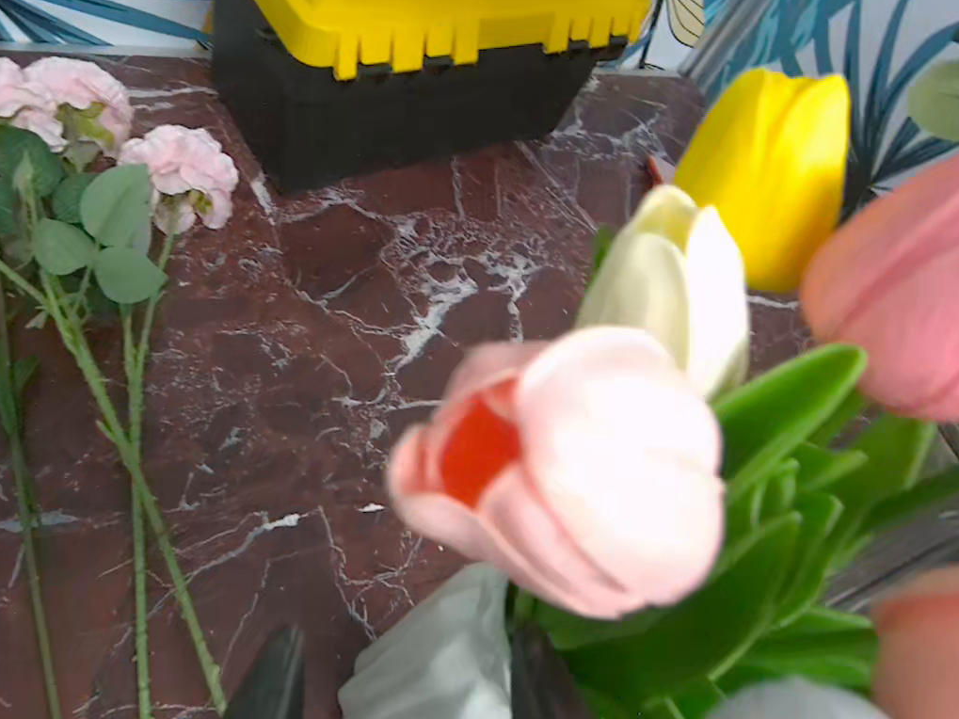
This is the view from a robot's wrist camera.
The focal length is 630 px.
[request] Suppose the white vase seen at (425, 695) doesn't move. Would the pink rose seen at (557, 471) have to travel farther from the camera or closer to the camera to reach it?
[reply] farther
[request] To put the white vase at the pink rose, which way in the frame must it move? Answer with up or down.
[reply] up
